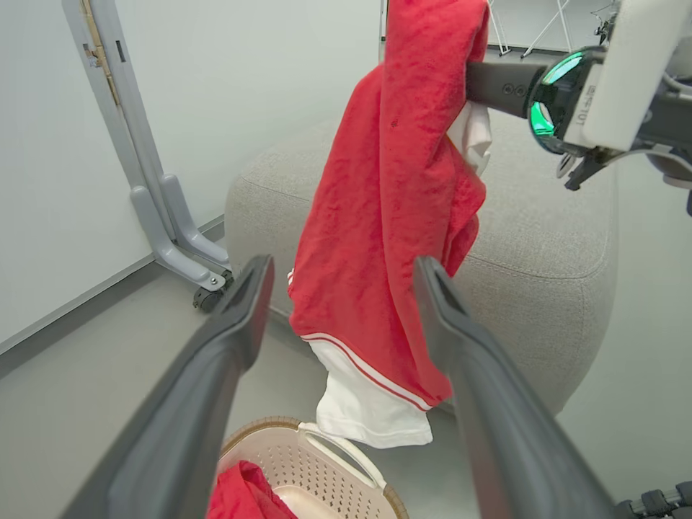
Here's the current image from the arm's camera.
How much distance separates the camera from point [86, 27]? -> Point [86, 27] sits about 0.529 m away.
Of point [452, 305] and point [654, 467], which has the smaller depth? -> Point [452, 305] is closer.
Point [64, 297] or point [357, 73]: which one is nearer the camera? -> I'd say point [64, 297].
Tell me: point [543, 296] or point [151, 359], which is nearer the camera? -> Point [543, 296] is nearer the lens.
